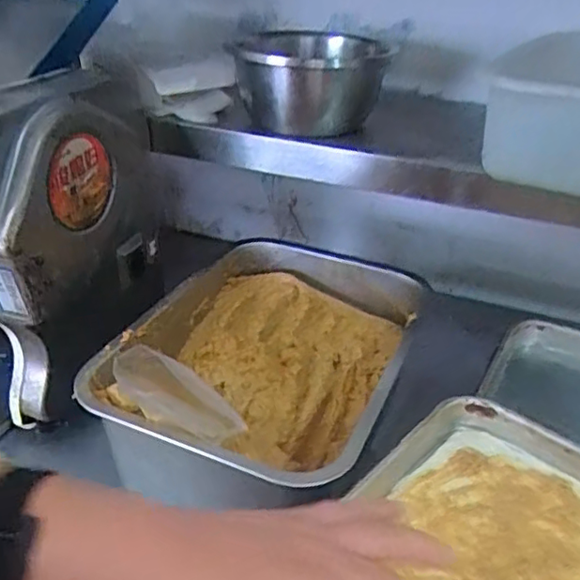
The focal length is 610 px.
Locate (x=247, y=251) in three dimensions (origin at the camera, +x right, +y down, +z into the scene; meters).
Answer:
(-0.054, -0.050, 0.771)

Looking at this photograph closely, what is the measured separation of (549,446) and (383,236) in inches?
22.82

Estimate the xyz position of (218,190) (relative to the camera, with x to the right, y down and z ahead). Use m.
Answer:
(-0.124, -0.170, 1.041)

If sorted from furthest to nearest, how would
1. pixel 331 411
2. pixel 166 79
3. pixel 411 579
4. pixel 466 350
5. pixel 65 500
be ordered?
pixel 466 350 > pixel 166 79 > pixel 331 411 > pixel 411 579 > pixel 65 500

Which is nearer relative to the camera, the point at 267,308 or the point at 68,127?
the point at 68,127

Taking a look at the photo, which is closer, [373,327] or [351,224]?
[373,327]

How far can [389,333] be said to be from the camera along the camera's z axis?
2.343ft

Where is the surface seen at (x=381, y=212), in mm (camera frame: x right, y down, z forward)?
(151, -128, 999)

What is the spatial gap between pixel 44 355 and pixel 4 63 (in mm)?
299

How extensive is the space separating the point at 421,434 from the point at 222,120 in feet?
1.496

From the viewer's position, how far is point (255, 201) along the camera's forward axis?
106.6 centimetres

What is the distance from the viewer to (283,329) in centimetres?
72.9

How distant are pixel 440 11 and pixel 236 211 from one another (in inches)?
23.46

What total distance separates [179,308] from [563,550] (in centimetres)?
43.1

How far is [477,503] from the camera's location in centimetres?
46.4

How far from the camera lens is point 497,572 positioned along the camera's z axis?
41.8cm

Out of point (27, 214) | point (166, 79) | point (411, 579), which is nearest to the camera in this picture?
point (411, 579)

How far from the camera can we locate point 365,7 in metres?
1.184

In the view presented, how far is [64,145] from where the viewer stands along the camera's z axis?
56.1cm

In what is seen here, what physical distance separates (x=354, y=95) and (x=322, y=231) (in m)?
0.421

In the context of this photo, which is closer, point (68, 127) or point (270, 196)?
point (68, 127)

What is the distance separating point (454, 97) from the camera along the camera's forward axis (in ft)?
2.823

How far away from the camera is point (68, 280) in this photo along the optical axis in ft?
2.051
